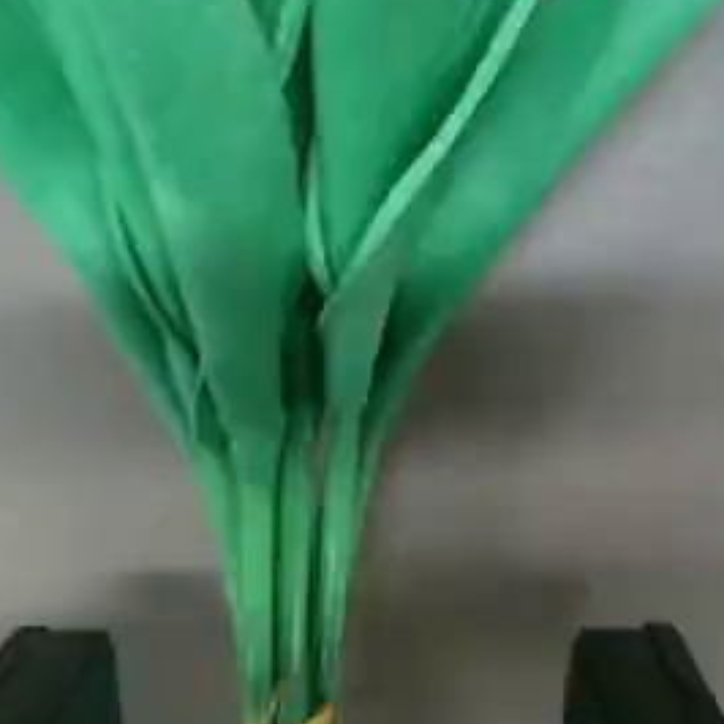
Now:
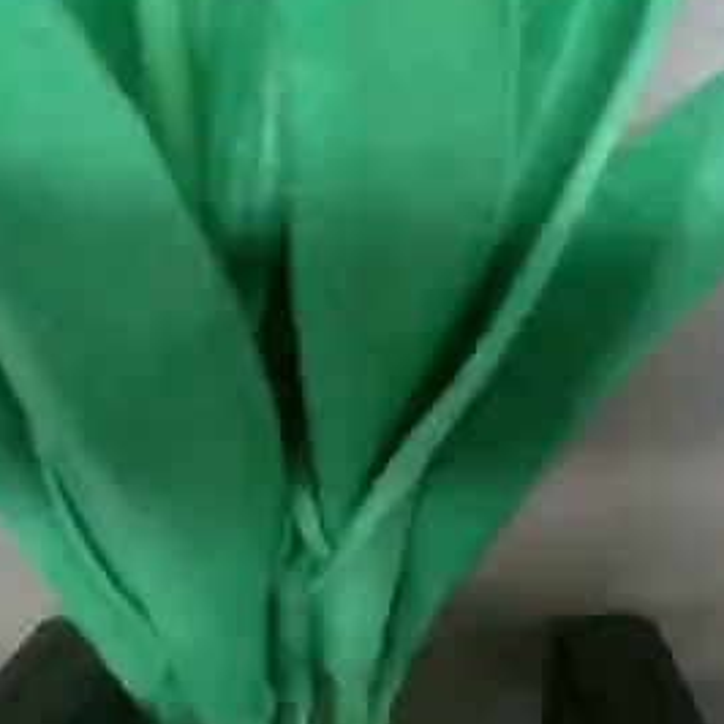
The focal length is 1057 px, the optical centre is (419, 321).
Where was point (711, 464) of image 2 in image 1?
[651, 283]
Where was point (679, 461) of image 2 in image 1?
[624, 280]
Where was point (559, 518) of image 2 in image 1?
[523, 326]
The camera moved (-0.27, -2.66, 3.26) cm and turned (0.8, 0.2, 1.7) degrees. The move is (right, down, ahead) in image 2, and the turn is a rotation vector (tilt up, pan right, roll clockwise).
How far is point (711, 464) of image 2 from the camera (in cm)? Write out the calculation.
In image 1: (651, 283)
Lens distortion: small
Without the rotation = (651, 283) rotated by (-0.8, -0.2, -1.7) degrees = (646, 291)
Shift in y = 291 - 464 = -173 px
Pixels from centre = 291 - 321 = -30 px
Depth = (focal length * move down - pixels from centre * move ahead) / shift = (1057 * (-2.66) - (-30) * 3.26) / (-173) = (-2811.62 - (-97.8)) / (-173) = -2713.82 / (-173) = 15.7 cm
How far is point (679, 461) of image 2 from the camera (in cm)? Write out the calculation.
In image 1: (624, 280)
Lens distortion: small
Without the rotation = (624, 280) rotated by (-0.8, -0.2, -1.7) degrees = (619, 289)
Shift in y = 289 - 461 = -172 px
Pixels from centre = 289 - 321 = -32 px
Depth = (focal length * move down - pixels from centre * move ahead) / shift = (1057 * (-2.66) - (-32) * 3.26) / (-172) = (-2811.62 - (-104.32)) / (-172) = -2707.3 / (-172) = 15.7 cm
